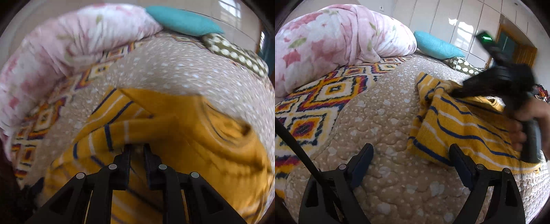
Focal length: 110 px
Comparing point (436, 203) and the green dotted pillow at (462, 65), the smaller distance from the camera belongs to point (436, 203).
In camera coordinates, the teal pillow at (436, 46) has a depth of 24.1 inches.
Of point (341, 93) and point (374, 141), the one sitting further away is point (341, 93).
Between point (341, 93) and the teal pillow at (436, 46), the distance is 27.4 inches.
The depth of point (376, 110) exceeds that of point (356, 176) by 3.9 inches.
